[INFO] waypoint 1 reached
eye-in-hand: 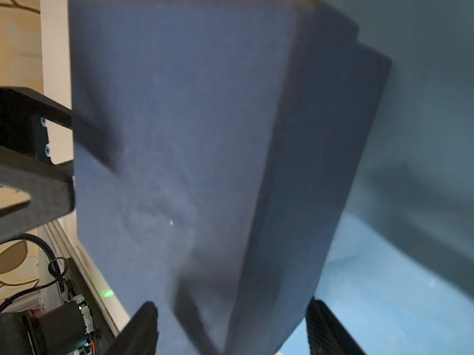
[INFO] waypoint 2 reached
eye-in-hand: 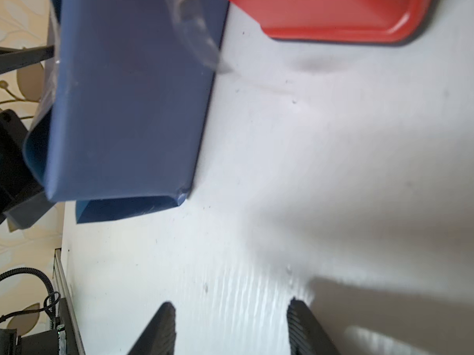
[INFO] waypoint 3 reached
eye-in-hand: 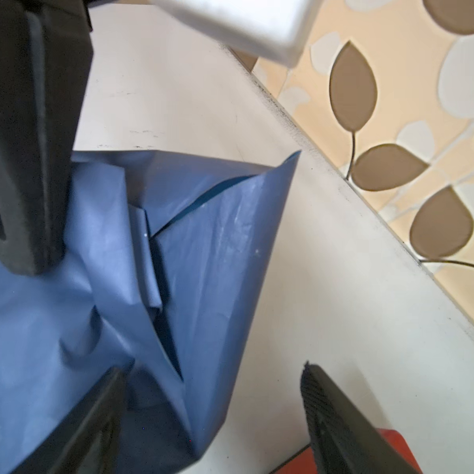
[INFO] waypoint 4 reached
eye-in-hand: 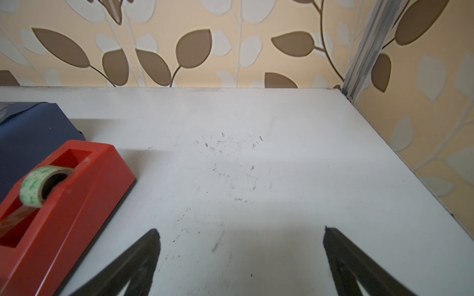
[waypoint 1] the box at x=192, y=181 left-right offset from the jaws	Left: 11 mm.
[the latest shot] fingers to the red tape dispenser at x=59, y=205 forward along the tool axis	46 mm.
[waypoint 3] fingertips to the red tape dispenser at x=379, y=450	52 mm.
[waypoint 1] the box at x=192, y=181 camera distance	77 mm.
